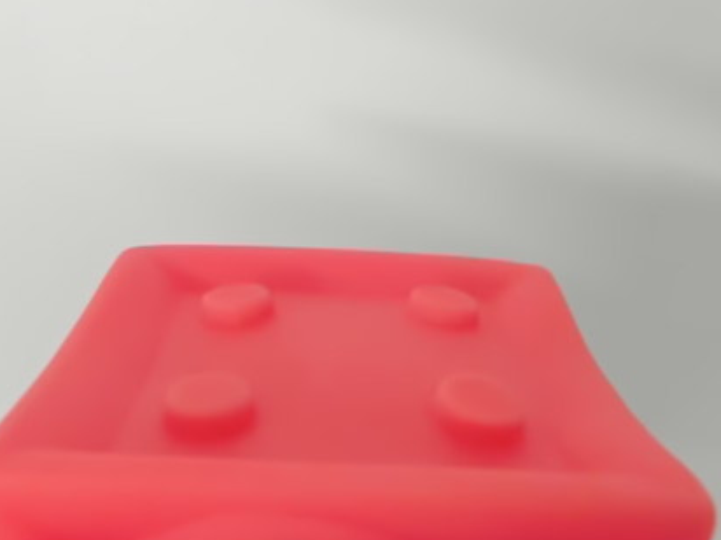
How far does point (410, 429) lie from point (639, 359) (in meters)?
0.20

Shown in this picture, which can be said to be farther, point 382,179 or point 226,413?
point 382,179

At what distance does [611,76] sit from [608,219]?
0.04m

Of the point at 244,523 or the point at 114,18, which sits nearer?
the point at 244,523

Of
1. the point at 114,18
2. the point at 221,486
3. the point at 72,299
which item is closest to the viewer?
the point at 221,486

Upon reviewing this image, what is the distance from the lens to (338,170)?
0.24 m

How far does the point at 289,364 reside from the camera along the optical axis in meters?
0.09

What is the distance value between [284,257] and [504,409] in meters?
0.04

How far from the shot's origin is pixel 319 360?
3.37 inches

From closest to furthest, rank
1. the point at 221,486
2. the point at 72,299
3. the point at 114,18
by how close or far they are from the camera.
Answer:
the point at 221,486 → the point at 114,18 → the point at 72,299

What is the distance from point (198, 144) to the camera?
236 mm

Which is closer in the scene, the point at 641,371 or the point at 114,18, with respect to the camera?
the point at 114,18

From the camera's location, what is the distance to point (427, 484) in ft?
0.23

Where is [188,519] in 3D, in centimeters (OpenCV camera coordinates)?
(-1.3, 1.9, 6.7)

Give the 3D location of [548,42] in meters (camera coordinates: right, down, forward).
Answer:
(0.049, -0.059, 0.231)

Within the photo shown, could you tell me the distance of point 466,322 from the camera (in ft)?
0.31

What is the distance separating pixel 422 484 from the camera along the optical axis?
69mm

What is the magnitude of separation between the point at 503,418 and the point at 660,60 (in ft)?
0.60

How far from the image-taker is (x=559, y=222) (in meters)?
0.24

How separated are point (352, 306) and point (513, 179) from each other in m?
0.15

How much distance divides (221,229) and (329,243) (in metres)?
0.03

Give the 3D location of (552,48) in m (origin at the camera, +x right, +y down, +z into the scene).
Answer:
(0.050, -0.058, 0.231)

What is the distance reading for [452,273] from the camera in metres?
0.11
